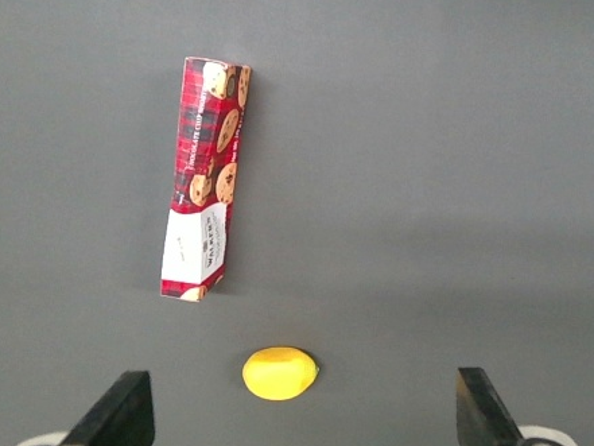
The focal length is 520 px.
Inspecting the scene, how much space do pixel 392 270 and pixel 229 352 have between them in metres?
0.211

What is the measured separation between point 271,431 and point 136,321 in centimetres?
20.8

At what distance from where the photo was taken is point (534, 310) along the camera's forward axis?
1.922ft

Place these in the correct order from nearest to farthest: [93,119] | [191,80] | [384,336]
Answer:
[191,80], [93,119], [384,336]

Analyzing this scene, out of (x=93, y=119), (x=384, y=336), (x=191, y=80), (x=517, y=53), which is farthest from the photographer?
(x=384, y=336)

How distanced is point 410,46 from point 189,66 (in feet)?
0.728

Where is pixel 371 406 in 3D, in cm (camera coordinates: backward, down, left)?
(-62.6, 21.8, -8.9)

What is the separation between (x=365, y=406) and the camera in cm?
62.6

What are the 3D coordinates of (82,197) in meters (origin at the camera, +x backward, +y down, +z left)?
(-0.581, -0.028, 0.229)

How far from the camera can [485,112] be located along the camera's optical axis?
0.534 metres

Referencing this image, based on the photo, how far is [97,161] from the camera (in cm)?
57.0

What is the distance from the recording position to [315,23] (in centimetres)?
52.4

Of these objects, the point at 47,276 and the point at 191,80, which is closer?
the point at 191,80

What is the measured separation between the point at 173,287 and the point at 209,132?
0.157 meters

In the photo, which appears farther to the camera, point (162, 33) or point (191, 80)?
point (162, 33)

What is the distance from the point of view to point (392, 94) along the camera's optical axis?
0.536m

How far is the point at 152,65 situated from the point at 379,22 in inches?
9.27

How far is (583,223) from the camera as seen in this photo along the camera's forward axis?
0.556 meters

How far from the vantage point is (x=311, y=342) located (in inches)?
23.97

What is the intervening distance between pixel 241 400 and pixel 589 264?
0.432 meters

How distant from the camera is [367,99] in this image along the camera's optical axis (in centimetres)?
53.9

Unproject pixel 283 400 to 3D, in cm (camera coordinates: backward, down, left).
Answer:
(-62.4, 20.9, 1.5)

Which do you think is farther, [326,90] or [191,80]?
[326,90]
